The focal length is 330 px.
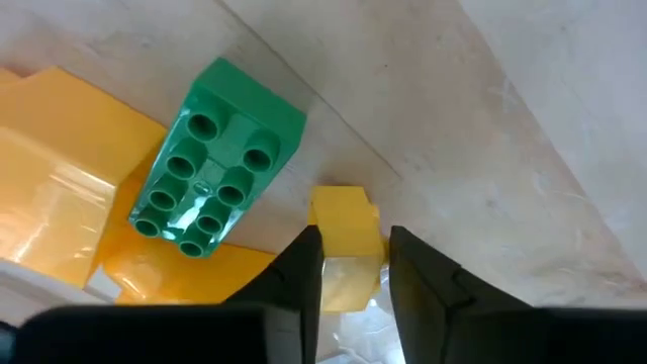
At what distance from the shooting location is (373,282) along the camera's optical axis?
10.6 centimetres

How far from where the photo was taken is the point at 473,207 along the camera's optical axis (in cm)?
12.4

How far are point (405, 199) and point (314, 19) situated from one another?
0.070 meters

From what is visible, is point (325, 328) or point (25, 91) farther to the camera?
point (325, 328)

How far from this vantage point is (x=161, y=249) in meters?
0.124

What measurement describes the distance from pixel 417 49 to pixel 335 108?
29 mm

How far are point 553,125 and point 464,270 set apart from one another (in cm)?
6.1

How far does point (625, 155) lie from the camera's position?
0.105 meters

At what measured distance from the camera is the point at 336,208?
0.357 ft

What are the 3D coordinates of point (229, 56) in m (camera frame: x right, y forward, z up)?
(-0.028, 0.096, 0.037)

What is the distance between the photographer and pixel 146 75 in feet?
0.335

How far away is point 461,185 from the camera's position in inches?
4.64

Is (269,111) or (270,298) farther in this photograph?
(269,111)

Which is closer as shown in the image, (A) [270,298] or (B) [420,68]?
(A) [270,298]

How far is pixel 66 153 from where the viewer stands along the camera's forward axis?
0.087m

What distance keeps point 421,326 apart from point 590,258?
4.22 inches

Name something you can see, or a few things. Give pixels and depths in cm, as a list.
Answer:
- green brick [218,157]: 9.4 cm
- small yellow brick [344,232]: 10.2 cm

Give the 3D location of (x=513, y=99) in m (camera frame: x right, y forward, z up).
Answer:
(0.056, 0.097, 0.025)
